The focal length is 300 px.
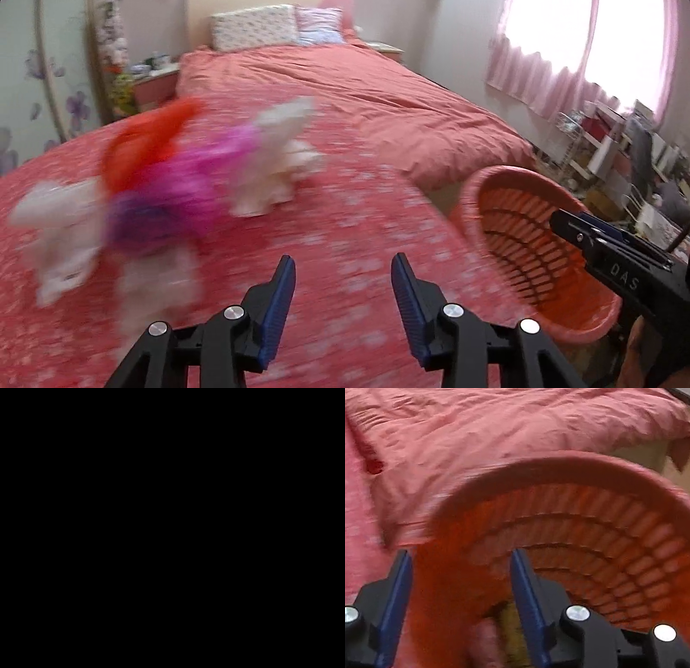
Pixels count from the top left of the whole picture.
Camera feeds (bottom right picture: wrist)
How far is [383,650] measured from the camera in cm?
7.1

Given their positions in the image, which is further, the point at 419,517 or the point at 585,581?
the point at 585,581

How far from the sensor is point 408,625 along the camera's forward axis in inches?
7.14

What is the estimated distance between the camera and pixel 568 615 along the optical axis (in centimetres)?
8.1

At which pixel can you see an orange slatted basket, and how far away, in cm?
(611, 537), 34.3 cm

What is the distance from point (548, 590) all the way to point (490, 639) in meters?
0.310

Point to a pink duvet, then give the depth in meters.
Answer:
[489, 400], 0.902 meters

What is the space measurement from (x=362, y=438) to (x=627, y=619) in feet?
1.782

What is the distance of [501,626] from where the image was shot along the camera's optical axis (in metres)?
0.394

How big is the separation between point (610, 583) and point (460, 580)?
7.76 inches

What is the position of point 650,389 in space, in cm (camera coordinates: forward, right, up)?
(100.4, 54.1, 50.9)

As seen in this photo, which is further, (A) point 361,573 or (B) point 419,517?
(B) point 419,517

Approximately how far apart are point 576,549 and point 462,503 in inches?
6.78

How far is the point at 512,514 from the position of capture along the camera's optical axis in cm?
32.7

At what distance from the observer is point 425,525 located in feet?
0.766

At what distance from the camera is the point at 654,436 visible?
910mm

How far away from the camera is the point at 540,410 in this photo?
830 mm

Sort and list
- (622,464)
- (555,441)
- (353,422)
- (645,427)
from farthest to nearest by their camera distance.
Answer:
(645,427)
(555,441)
(353,422)
(622,464)

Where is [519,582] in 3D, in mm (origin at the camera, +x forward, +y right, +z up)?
(103, 1, -19)
